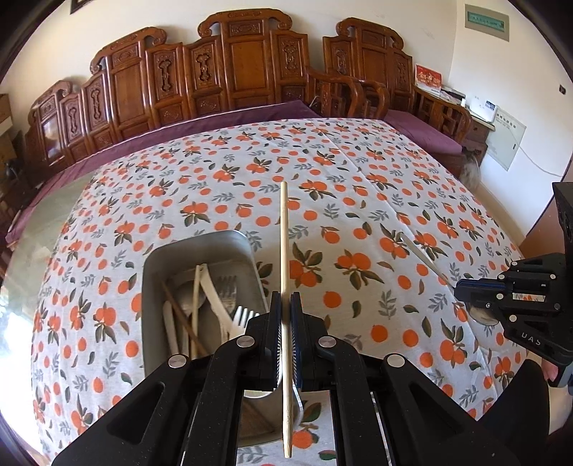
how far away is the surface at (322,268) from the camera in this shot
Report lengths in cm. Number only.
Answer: 26.9
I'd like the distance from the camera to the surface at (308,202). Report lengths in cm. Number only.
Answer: 34.7
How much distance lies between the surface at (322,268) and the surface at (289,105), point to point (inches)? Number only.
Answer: 43.6
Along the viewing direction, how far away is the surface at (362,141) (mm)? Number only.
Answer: 518
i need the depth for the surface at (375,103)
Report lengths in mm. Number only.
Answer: 802
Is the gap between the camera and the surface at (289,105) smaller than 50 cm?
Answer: No
